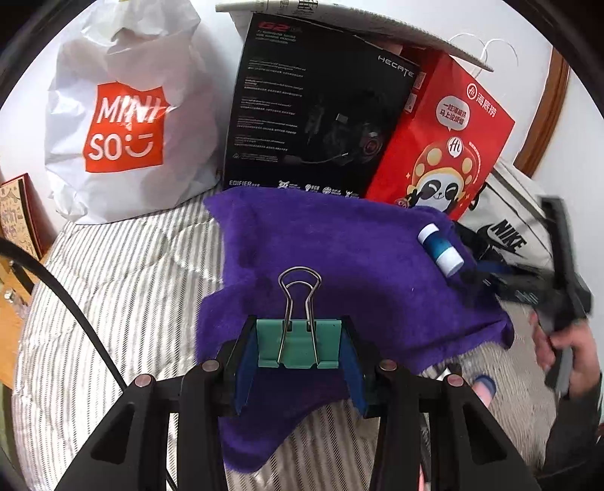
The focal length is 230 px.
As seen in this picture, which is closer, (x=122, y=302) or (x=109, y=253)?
(x=122, y=302)

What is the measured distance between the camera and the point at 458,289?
10.64 inches

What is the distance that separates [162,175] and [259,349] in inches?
7.48

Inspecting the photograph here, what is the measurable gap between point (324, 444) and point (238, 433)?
6.5cm

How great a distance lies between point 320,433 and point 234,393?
0.11 m

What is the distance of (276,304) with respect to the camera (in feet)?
0.63

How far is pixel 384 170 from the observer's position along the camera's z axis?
29.2 cm

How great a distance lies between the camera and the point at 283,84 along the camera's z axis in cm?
19.3

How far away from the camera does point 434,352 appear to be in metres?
0.19

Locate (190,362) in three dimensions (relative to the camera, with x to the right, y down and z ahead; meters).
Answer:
(-0.080, 0.075, 0.148)

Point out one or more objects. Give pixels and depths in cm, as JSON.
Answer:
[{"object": "green binder clip", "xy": [299, 343], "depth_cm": 10.7}, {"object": "striped bedsheet", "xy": [113, 302], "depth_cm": 15.5}, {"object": "black headset box", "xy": [313, 109], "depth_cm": 22.2}, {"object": "white Miniso bag", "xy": [125, 113], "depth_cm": 11.8}, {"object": "purple towel", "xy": [339, 264], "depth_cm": 24.3}, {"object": "red panda bag", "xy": [445, 144], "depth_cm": 25.5}]

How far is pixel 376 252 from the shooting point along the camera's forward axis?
0.27 meters

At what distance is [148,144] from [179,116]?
35 mm

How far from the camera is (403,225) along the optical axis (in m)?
0.31

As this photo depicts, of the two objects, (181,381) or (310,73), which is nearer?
(181,381)

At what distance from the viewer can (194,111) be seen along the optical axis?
6.35 inches

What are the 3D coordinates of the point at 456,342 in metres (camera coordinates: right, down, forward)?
(0.178, 0.091, 0.204)
